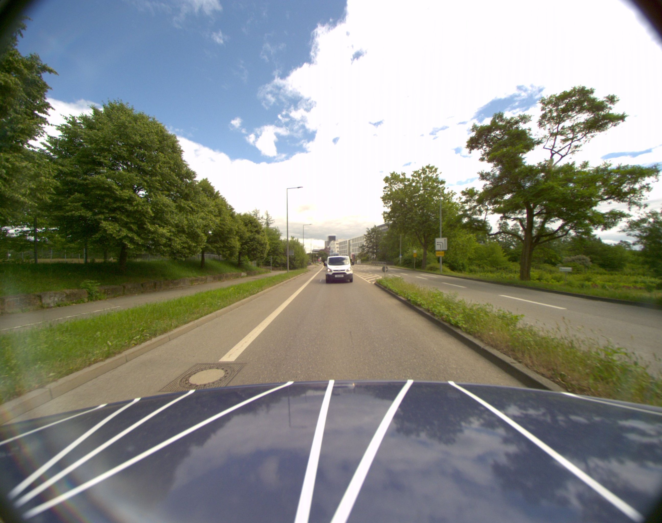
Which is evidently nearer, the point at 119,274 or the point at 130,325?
the point at 130,325

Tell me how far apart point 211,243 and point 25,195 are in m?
16.5

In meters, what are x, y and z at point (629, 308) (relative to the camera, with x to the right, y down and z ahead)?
(10.29, 1.55, 8.06)

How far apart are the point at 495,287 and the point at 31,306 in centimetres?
2202

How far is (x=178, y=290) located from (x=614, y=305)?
22713 millimetres

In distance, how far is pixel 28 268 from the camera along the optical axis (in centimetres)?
1142

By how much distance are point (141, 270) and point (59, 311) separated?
8.36 meters

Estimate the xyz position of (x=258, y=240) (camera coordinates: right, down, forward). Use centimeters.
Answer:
(-988, -310, 3107)

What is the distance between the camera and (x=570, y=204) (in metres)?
11.6

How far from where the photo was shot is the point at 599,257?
6569cm

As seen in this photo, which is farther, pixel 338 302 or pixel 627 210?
pixel 627 210

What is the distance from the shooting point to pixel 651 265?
28.2ft

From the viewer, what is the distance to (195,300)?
881 cm

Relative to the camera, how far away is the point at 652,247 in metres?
8.25

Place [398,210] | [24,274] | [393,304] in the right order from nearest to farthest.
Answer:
[393,304] < [24,274] < [398,210]

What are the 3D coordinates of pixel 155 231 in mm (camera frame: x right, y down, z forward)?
(-9816, -1819, 12925)

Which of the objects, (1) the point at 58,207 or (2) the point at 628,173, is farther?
(2) the point at 628,173

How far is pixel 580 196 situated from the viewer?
10.8 m

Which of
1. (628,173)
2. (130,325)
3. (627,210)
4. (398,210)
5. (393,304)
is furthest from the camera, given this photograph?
(398,210)

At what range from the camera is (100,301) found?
1184 centimetres

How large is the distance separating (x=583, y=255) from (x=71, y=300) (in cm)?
9661

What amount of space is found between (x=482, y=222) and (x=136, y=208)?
74.5ft

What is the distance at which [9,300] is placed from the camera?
8.65 metres
